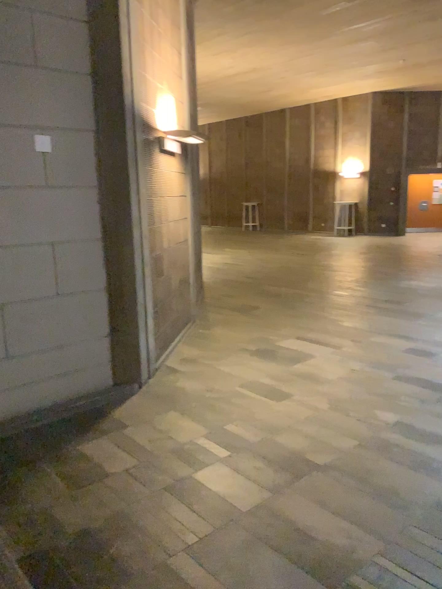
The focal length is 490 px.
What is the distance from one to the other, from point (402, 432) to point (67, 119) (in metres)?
3.18

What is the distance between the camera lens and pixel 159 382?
13.7 ft

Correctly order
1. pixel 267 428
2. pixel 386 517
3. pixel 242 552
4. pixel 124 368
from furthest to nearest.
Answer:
pixel 124 368
pixel 267 428
pixel 386 517
pixel 242 552

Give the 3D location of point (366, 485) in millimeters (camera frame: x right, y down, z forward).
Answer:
(790, 1070, 2648)

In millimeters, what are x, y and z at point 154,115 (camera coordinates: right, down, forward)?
(-622, -1635, 4621)

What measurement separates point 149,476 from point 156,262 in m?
2.19

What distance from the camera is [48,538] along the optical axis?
2307mm

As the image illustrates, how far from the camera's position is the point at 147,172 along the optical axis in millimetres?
4289

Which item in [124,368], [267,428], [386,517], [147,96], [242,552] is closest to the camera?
[242,552]

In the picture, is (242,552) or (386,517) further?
(386,517)

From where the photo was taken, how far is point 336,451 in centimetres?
301

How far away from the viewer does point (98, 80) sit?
11.9 feet

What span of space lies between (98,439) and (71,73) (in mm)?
2571

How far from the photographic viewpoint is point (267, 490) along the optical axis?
8.65 feet

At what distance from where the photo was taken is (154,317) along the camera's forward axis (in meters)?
4.49

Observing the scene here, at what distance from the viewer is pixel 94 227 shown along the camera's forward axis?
12.5ft

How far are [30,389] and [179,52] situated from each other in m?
3.32

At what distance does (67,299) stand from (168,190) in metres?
1.59

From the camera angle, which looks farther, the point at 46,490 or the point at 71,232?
the point at 71,232

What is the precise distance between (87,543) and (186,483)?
2.06ft

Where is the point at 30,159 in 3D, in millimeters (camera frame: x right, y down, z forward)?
(-1320, -898, 3396)

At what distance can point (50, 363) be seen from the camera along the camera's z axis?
12.2 ft

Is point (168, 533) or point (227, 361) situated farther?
point (227, 361)
